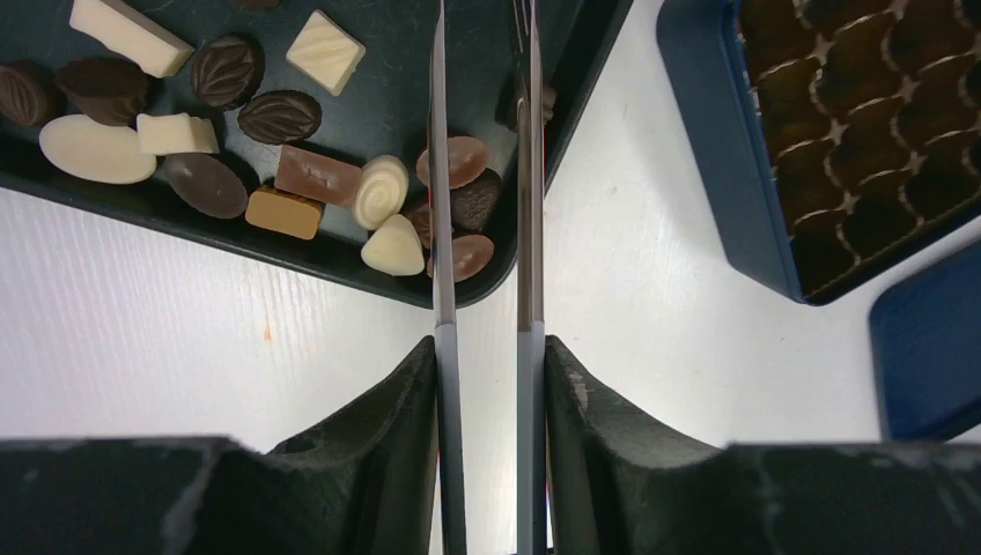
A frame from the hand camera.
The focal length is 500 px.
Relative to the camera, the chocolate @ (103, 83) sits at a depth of 19.6 cm.
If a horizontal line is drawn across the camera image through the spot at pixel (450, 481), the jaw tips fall above it.
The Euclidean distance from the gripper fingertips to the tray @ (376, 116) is 14.7 cm.
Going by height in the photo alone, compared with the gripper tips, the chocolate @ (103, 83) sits higher.
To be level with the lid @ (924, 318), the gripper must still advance 13.8 cm.
